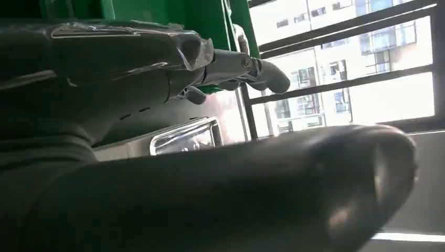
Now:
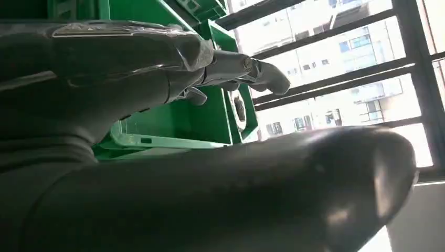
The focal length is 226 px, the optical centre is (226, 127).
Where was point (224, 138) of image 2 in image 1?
hidden
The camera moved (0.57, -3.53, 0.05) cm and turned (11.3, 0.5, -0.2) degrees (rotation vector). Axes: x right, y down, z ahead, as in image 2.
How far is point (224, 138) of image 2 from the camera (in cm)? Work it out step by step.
Match in image 1: hidden, so can't triangulate
Depth by eye ≈ 57.8 cm
